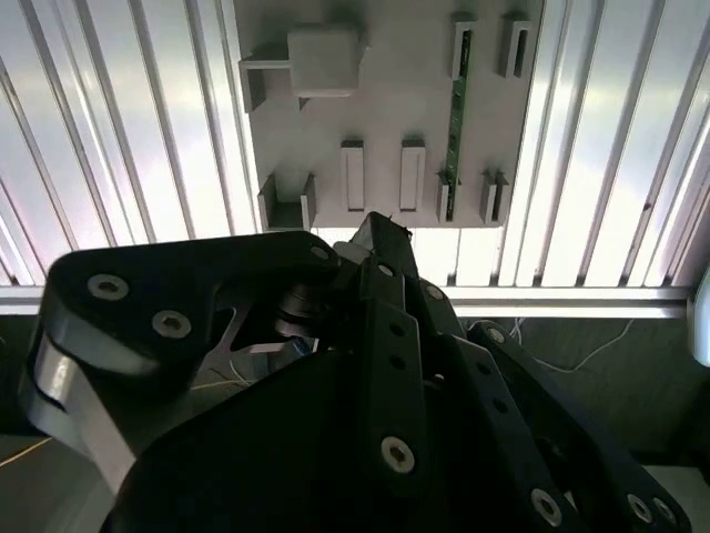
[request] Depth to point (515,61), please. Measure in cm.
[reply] Approx. 28.7 centimetres
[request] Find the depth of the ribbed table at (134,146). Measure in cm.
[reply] Approx. 35.9 centimetres
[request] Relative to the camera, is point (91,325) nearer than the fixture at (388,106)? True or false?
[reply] True
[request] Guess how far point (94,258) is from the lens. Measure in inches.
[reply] Approx. 3.1 inches
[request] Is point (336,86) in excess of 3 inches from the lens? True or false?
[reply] True
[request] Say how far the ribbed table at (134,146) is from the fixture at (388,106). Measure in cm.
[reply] Approx. 21.0 centimetres
